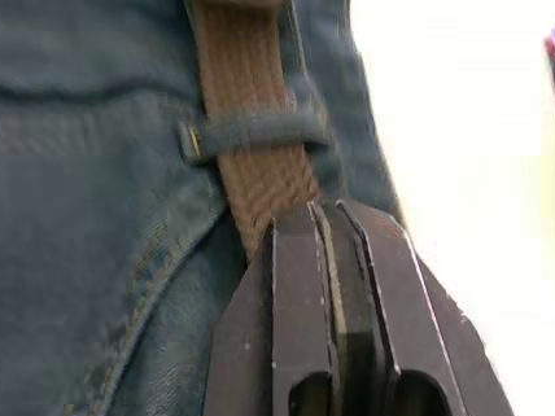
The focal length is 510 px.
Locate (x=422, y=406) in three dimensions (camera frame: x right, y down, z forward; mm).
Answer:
(16, 23, 57)

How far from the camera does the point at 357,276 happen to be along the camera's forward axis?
6.7 cm

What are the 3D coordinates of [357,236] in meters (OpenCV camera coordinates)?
(0.011, 0.004, 0.073)

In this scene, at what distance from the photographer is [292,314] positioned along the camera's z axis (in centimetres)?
6.1

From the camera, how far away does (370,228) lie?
74 mm

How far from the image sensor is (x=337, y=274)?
0.067 m

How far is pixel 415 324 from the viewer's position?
0.199 feet

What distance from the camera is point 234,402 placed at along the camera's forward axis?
54mm

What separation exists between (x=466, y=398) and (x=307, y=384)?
0.058ft

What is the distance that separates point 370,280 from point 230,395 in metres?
0.023

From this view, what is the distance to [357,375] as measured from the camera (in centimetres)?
6.1

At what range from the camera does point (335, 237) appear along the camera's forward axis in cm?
7.3

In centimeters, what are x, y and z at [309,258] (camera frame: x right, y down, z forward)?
(0.4, 0.7, 6.8)

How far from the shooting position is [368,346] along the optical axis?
6.1 cm

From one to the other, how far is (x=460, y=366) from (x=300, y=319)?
1.9 cm
